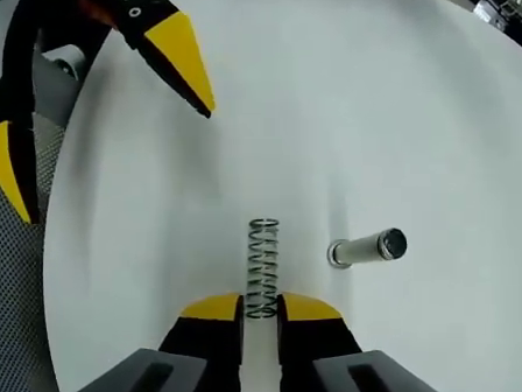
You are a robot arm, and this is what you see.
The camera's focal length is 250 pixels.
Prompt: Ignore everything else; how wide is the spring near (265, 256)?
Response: approximately 1.5 centimeters

